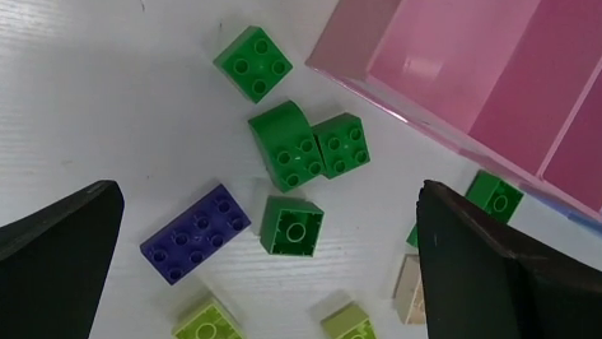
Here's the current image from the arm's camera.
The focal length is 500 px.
If the purple brick @ (200,231) were pushed a little toward the left edge of the frame, would it get farther from the centre? Format: JSON -> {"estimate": "yes"}
If the purple brick @ (200,231) were nudged away from the picture's centre line, which way would it travel, left or right? Format: JSON -> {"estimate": "left"}
If a banner gradually covered the image from the top down, which of the purple brick @ (200,231) or the green brick @ (253,64) would be hidden first? Format: JSON -> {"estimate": "the green brick"}
